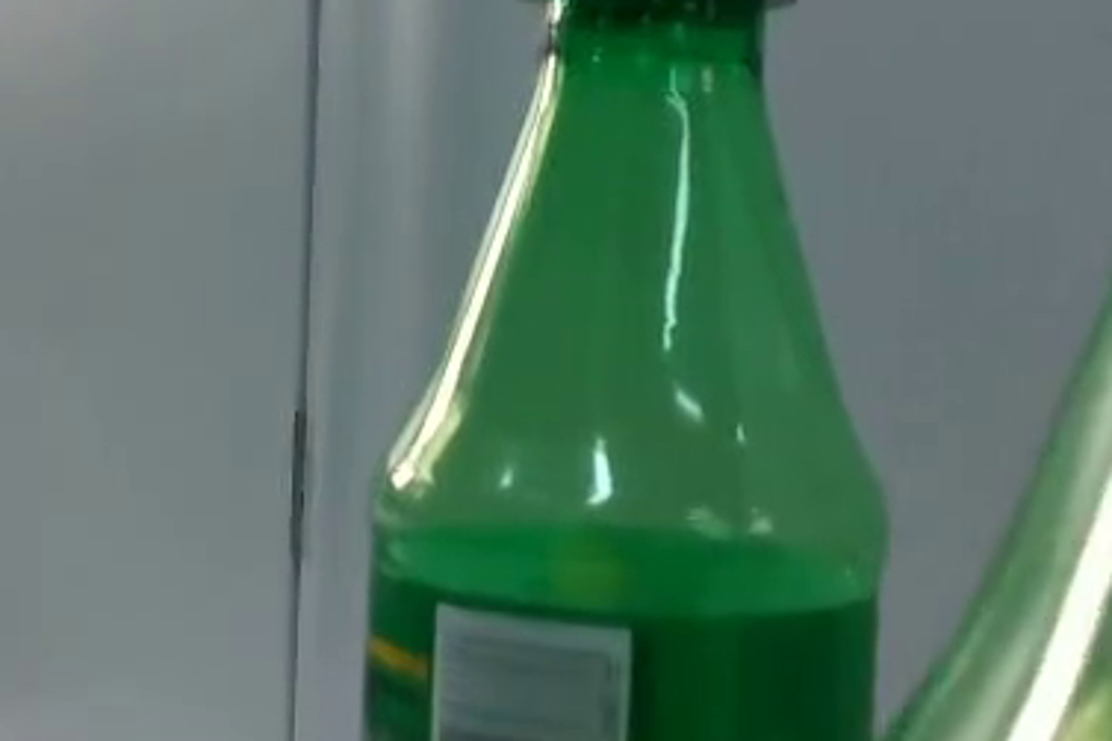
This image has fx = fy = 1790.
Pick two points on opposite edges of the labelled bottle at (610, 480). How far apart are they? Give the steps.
Physical size ~ 6.0 cm
Edges: (388, 463), (882, 503)
Size in pixels = sqrt((882 - 388)**2 + (503 - 463)**2) = 496 px
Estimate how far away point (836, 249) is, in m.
0.40
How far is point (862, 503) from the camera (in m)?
0.22
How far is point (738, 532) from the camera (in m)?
0.20
